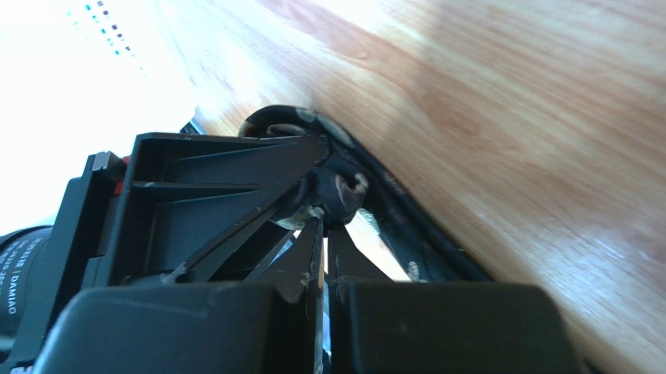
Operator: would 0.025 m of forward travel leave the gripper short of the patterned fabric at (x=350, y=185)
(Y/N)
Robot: N
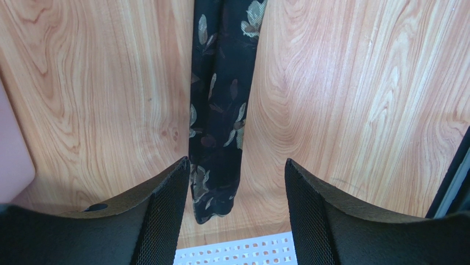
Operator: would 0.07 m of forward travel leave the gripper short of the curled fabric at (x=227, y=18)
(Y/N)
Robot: Y
